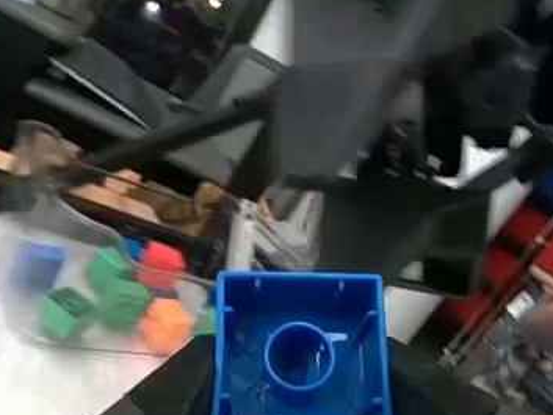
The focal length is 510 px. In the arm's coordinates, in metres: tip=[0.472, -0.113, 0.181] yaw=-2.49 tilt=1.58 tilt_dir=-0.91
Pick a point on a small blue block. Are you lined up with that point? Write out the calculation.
Small blue block: pixel (303, 395)
Going straight down, the gripper lands at: (283, 361)
Offset right in the picture ≈ 0.001 m
Offset up in the picture ≈ -0.015 m
Picture right, in the arm's axes = (cos(yaw), sin(yaw)) = (cos(-2.49), sin(-2.49)) = (-0.795, -0.606)
Picture up, in the arm's axes = (-sin(yaw), cos(yaw)) = (0.606, -0.795)
Move = offset right × picture right + offset up × picture up = 0.001 × (-0.795, -0.606) + (-0.015) × (0.606, -0.795) = (-0.010, 0.011) m
Goal = tip + move = (0.472, -0.113) + (-0.010, 0.011) = (0.462, -0.102) m
Length of the move = √((-0.010)² + 0.011²) = 0.015 m
Lined up (within 0.02 m)? 0.015 < 0.02, so yes
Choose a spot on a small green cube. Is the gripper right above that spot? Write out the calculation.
Small green cube: pixel (126, 298)
Going straight down, the gripper lands at: (283, 361)
Offset right in the picture ≈ -0.040 m
Offset up in the picture ≈ 0.246 m
Picture right, in the arm's axes = (cos(yaw), sin(yaw)) = (cos(-2.49), sin(-2.49)) = (-0.795, -0.606)
Picture up, in the arm's axes = (-sin(yaw), cos(yaw)) = (0.606, -0.795)
Move = offset right × picture right + offset up × picture up = -0.040 × (-0.795, -0.606) + 0.246 × (0.606, -0.795) = (0.181, -0.171) m
Goal = tip + move = (0.472, -0.113) + (0.181, -0.171) = (0.653, -0.284) m
Length of the move = √(0.181² + (-0.171)²) = 0.249 m
Lined up (within 0.02 m)? 0.249 ≥ 0.02, so no
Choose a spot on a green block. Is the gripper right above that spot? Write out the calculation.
Green block: pixel (66, 309)
Going straight down, the gripper lands at: (283, 361)
Offset right in the picture ≈ -0.073 m
Offset up in the picture ≈ 0.226 m
Picture right, in the arm's axes = (cos(yaw), sin(yaw)) = (cos(-2.49), sin(-2.49)) = (-0.795, -0.606)
Picture up, in the arm's axes = (-sin(yaw), cos(yaw)) = (0.606, -0.795)
Move = offset right × picture right + offset up × picture up = -0.073 × (-0.795, -0.606) + 0.226 × (0.606, -0.795) = (0.195, -0.135) m
Goal = tip + move = (0.472, -0.113) + (0.195, -0.135) = (0.667, -0.248) m
Length of the move = √(0.195² + (-0.135)²) = 0.237 m
Lined up (within 0.02 m)? 0.237 ≥ 0.02, so no
